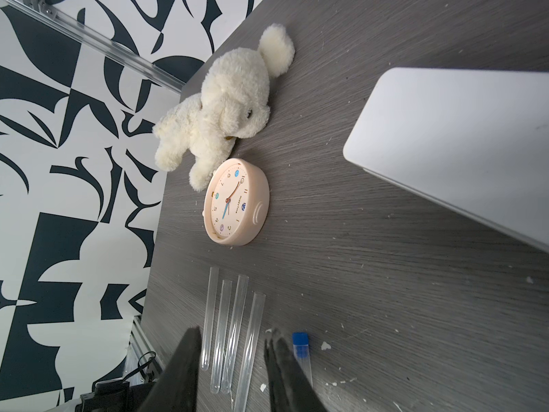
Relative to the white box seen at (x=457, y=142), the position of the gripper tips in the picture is lower.
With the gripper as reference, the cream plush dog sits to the left.
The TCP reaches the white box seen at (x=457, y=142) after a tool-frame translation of 123 mm right, 60 mm up and 71 mm forward.
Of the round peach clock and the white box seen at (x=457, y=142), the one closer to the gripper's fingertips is the white box.
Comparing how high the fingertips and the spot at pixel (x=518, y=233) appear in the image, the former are lower.
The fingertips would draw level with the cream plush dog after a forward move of 260 mm.
